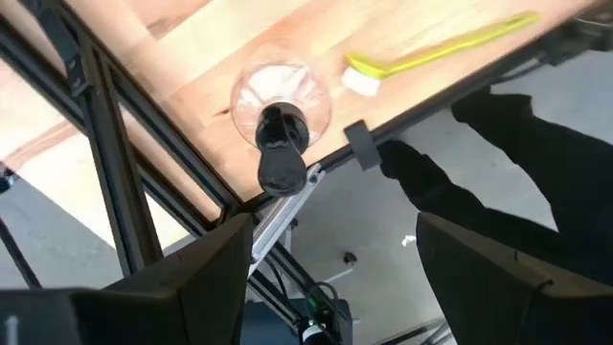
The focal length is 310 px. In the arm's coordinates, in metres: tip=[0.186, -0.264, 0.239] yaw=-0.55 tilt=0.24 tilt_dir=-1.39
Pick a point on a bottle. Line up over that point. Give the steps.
Bottle: pixel (282, 100)
Going straight down, the gripper lands at: (306, 145)
Gap right in the picture ≈ -0.010 m
Gap up in the picture ≈ 0.014 m
Picture right, in the arm's axes = (cos(yaw), sin(yaw)) = (cos(-0.55), sin(-0.55)) = (0.853, -0.523)
Picture up, in the arm's axes = (-sin(yaw), cos(yaw)) = (0.523, 0.853)
Move = gap right × picture right + gap up × picture up = -0.010 × (0.853, -0.523) + 0.014 × (0.523, 0.853) = (-0.001, 0.017) m
Target = tip + move = (0.186, -0.264) + (-0.001, 0.017) = (0.185, -0.247) m
Length of the move = √((-0.001)² + 0.017²) = 0.017 m
Already lined up (within 0.02 m)? 0.017 < 0.02, so yes
